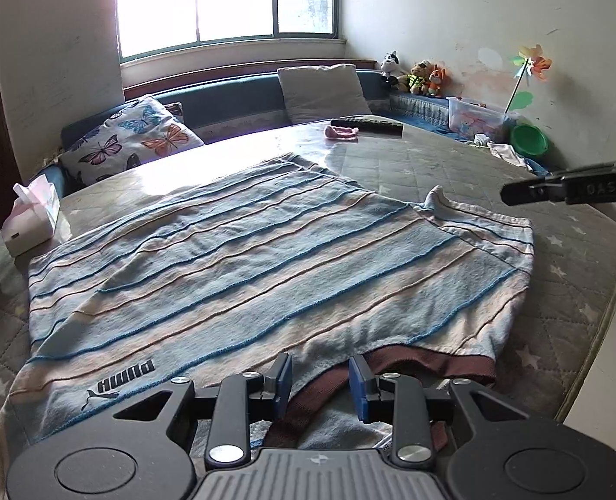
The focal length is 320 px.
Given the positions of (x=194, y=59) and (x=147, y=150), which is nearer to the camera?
(x=147, y=150)

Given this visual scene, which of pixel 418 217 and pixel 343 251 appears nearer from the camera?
pixel 343 251

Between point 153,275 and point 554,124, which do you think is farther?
point 554,124

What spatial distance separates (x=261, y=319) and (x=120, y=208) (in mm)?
326

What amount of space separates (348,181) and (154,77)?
2389mm

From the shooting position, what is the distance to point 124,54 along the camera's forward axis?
6.234 ft

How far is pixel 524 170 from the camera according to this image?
52.3 cm

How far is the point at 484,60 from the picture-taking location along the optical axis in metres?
1.656

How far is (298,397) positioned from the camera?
0.169m

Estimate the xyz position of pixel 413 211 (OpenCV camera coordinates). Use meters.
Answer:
(0.116, -0.044, 0.342)

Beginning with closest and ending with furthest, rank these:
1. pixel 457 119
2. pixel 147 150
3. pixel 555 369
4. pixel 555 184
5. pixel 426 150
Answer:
pixel 555 184 → pixel 555 369 → pixel 426 150 → pixel 147 150 → pixel 457 119

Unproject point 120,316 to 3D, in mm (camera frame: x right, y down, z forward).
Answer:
(-159, 52, 234)

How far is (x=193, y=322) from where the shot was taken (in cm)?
22.6

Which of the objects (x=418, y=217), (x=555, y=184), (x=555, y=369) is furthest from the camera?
(x=418, y=217)

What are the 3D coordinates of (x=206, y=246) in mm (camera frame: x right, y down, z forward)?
(-102, -4, 315)

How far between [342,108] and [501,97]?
42.66 inches

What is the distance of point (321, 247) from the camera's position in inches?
11.76

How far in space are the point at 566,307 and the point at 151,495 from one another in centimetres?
32.8

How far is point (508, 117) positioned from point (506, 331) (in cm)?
190.3

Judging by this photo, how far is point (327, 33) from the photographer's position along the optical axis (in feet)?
8.866

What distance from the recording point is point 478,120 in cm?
167.6

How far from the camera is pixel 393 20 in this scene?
2.139m

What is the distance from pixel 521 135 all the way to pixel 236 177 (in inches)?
72.58
